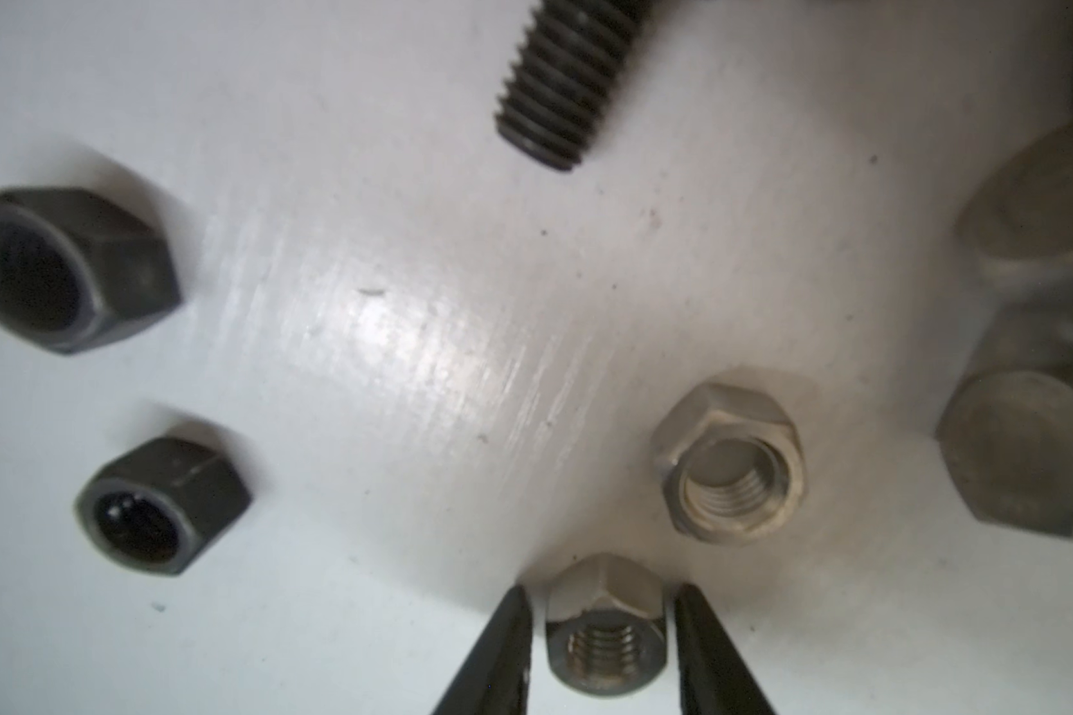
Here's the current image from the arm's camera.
If this image had been mistakenly mirrored left-to-right, on which side of the black nut at (157, 505) would the silver nut at (607, 595) appear, left or right?
left
If the black nut at (157, 505) were nudged slightly rightward in the image, would it get farther sideways from the silver nut at (607, 595)?
no
